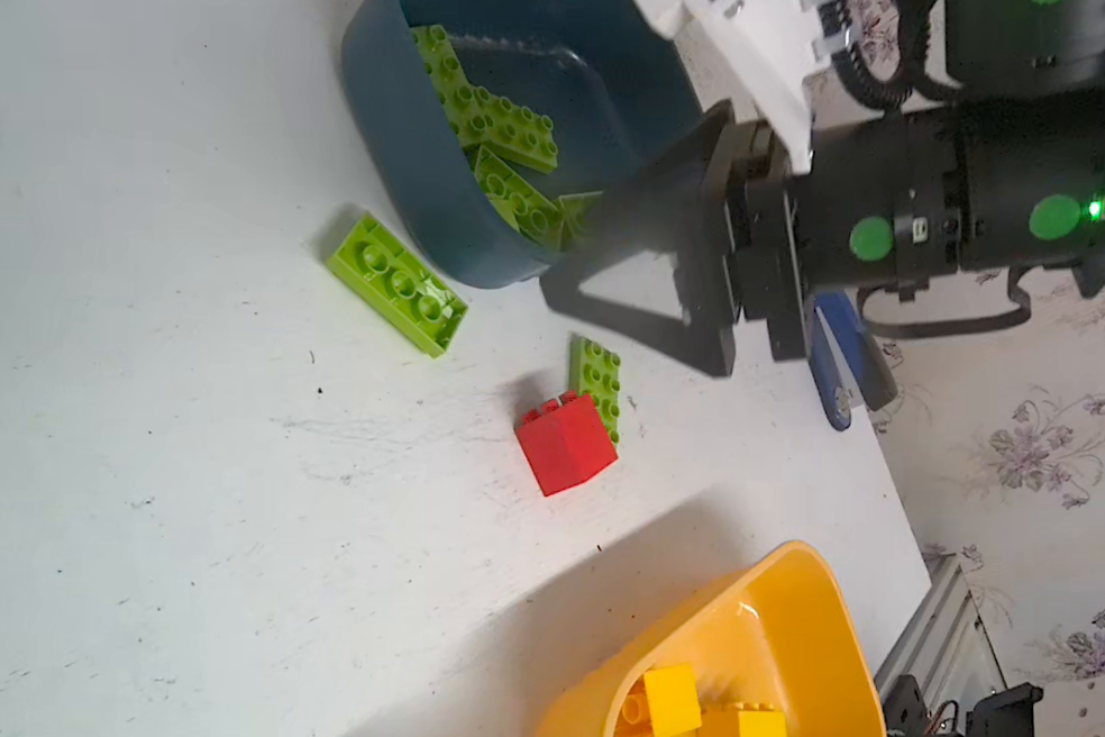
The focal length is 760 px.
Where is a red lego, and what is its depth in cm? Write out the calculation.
Position in the image: (565, 442)
Edges: (547, 402), (583, 481)
Apparent size = √((583 - 547)² + (481 - 402)²) = 87 px
Real size ≈ 4.2 cm
Distance = focal length × real size / apparent size = 760 × 4.2 / 87 = 36.7 cm
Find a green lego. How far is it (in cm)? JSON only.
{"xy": [371, 260], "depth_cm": 35.1}
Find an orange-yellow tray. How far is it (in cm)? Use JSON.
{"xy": [767, 638], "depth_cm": 51.0}
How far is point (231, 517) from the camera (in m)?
0.286
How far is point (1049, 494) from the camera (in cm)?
78.8
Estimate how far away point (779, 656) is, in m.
0.510
